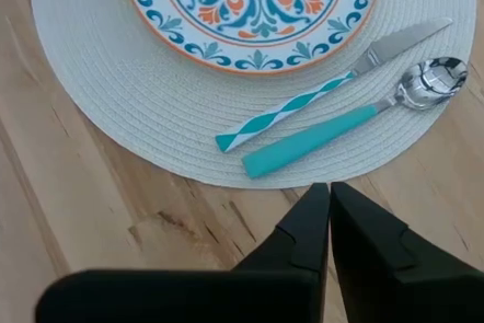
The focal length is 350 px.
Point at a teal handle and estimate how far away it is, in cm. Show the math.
Pixel: (287, 150)
Endpoints: (245, 170), (376, 109)
Size in pixels = √((376 - 245)² + (170 - 109)²) = 145 px
True size ≈ 11.2 cm
Depth = focal length · true size / size in pixels = 350 · 11.2 / 145 = 27.0 cm
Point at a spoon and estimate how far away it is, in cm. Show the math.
Pixel: (430, 82)
Endpoints: (248, 174), (466, 65)
Size in pixels = √((466 - 248)² + (174 - 65)²) = 244 px
True size ≈ 19.5 cm
Depth = focal length · true size / size in pixels = 350 · 19.5 / 244 = 28.0 cm
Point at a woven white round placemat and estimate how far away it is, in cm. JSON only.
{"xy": [158, 101], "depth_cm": 26.3}
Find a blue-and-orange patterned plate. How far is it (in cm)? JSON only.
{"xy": [255, 2], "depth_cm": 28.3}
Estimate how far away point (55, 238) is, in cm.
24.0
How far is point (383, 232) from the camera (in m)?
0.071
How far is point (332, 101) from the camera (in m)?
0.280
